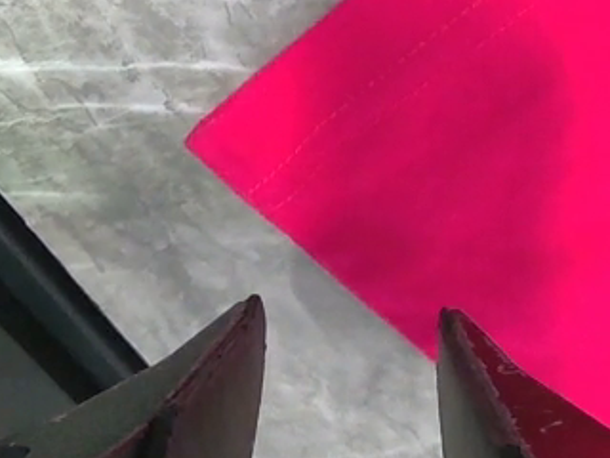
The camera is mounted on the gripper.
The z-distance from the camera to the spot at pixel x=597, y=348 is 7in.
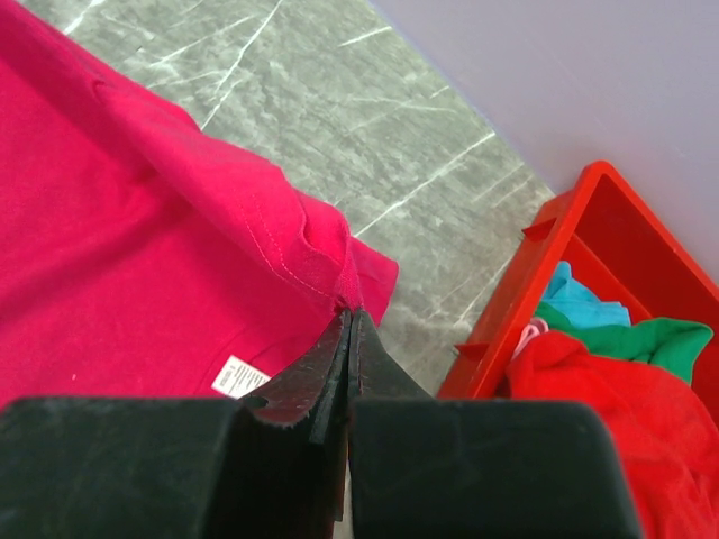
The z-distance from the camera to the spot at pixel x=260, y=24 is 15in.
